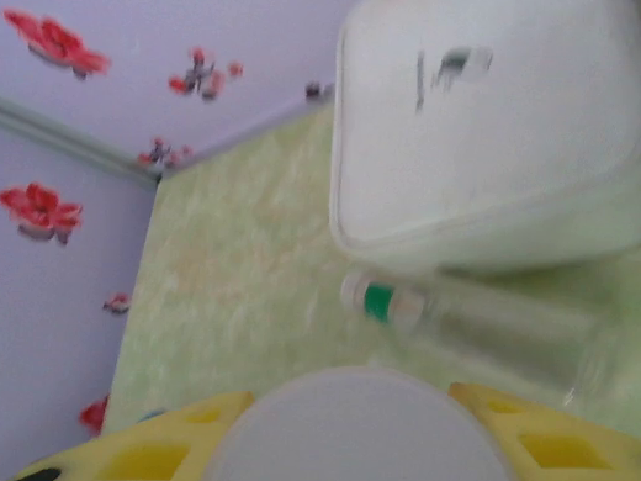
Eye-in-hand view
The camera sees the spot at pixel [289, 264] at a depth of 0.53m.
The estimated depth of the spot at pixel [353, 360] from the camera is 0.43m.
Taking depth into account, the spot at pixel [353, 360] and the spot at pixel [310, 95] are 0.35m apart.
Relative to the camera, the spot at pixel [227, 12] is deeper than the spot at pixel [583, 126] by 0.25m.
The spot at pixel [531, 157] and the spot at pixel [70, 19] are 0.53m apart.
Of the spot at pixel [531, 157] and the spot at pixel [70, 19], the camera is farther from the spot at pixel [70, 19].
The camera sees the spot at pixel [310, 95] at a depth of 0.62m.
